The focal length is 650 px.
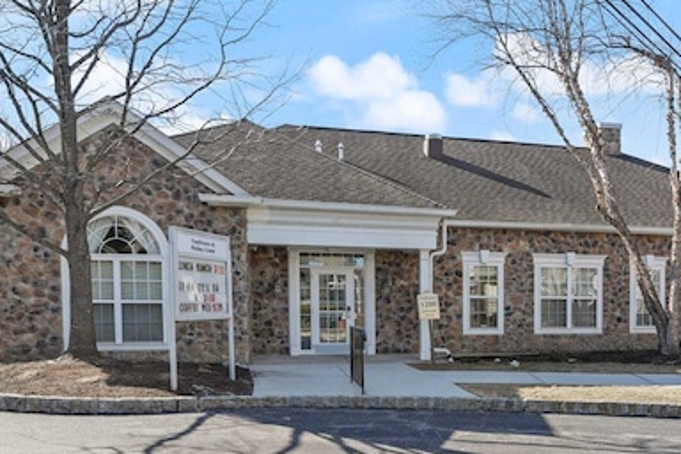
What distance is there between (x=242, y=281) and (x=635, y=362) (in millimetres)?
9016

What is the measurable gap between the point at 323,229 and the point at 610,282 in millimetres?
8259

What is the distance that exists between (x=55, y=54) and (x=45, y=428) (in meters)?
6.31

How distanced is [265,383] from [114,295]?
12.7 feet

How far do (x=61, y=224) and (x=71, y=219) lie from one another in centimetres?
151

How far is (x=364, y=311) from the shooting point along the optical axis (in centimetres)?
1550

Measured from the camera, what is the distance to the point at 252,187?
13.7 meters

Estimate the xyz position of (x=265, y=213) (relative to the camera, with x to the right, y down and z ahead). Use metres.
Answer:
(-1.48, -0.24, 13.33)

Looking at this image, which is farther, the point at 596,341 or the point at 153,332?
the point at 596,341

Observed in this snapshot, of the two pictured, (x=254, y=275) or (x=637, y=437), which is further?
(x=254, y=275)

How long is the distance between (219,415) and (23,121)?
624 centimetres

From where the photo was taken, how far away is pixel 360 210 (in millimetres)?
13722

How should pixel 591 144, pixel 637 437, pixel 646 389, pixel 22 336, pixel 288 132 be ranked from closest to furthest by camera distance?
pixel 637 437 < pixel 646 389 < pixel 22 336 < pixel 591 144 < pixel 288 132

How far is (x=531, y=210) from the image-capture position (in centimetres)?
1669

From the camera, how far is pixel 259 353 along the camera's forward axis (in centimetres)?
1483

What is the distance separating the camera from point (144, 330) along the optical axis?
41.9ft

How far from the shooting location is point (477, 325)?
1589 cm

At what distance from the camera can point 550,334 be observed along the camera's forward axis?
53.2ft

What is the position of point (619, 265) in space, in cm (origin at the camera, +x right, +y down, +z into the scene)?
(754, 101, 1678)

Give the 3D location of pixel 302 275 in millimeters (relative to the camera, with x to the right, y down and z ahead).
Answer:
(-867, 1167, 15352)

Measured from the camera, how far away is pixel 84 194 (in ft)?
40.6

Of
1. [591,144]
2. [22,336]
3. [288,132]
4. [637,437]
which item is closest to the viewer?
[637,437]

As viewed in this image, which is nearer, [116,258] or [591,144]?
[116,258]
